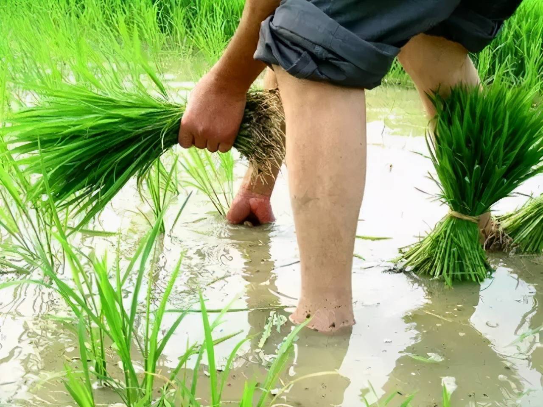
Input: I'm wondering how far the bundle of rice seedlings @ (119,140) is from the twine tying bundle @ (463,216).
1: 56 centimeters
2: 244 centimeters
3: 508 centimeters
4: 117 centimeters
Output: 1
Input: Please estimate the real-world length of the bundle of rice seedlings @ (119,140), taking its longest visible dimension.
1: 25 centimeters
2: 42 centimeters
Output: 2
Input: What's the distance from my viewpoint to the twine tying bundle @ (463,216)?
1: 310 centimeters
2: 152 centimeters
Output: 2
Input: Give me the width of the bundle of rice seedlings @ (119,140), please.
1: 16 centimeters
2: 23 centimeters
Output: 1
